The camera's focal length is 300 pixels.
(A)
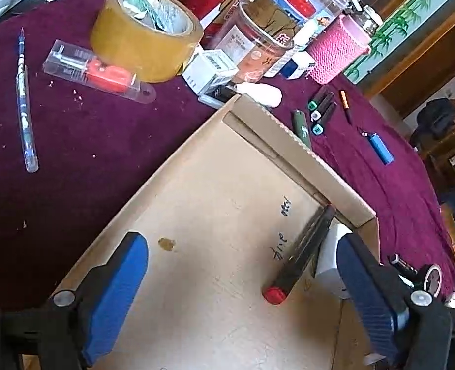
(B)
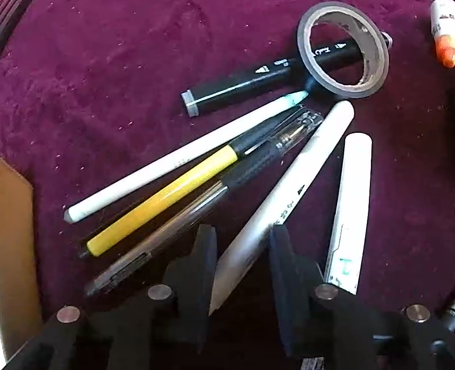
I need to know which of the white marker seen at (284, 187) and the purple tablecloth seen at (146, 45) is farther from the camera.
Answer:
purple tablecloth
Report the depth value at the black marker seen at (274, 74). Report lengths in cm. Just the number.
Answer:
16.0
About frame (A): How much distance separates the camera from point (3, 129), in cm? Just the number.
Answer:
16.0
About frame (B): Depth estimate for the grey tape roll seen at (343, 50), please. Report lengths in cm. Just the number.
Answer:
15.8
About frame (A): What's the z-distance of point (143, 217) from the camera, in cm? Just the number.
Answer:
19.6
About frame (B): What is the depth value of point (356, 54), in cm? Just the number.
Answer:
16.0
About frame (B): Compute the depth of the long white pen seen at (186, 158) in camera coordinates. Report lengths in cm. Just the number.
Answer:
14.7
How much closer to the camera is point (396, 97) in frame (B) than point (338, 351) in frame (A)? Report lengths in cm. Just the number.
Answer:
5.3
